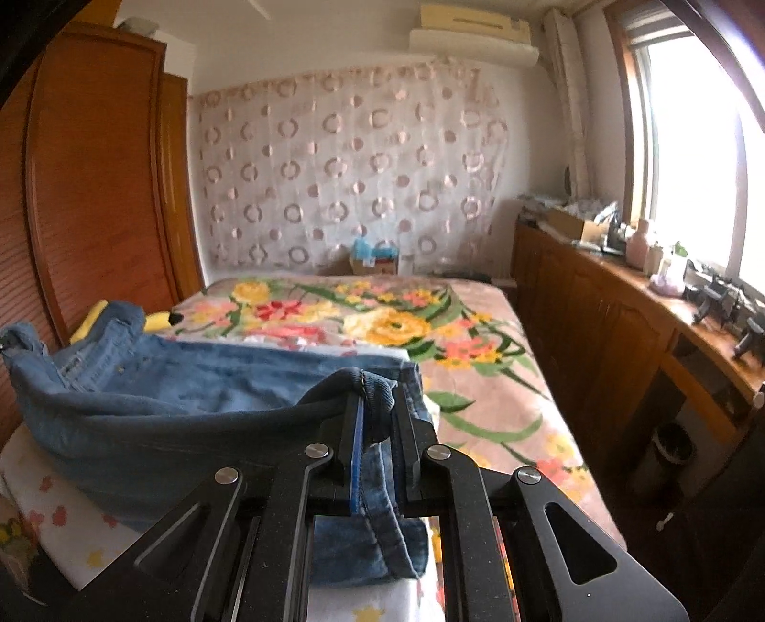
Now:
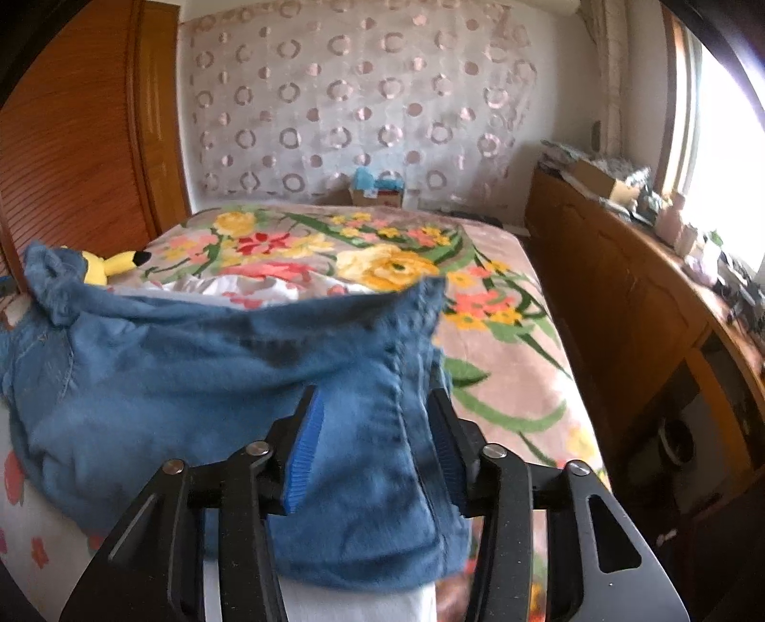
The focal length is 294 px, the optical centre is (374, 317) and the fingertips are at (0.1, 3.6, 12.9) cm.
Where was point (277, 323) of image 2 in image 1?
[313, 360]
